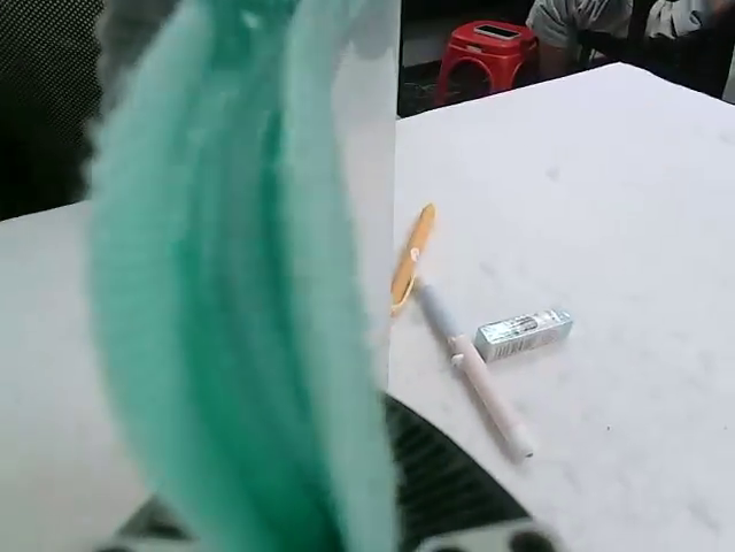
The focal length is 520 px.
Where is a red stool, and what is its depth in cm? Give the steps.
Location: (498, 56)
Endpoints: (441, 67), (535, 45)
Size in pixels = √((535 − 441)² + (67 − 45)²) = 97 px
Physical size ≈ 34.6 cm
Depth = focal length × physical size ÷ size in pixels = 520 × 34.6 ÷ 97 = 185.5 cm
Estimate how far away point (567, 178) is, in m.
0.474
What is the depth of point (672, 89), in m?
0.631
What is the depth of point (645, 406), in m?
0.287
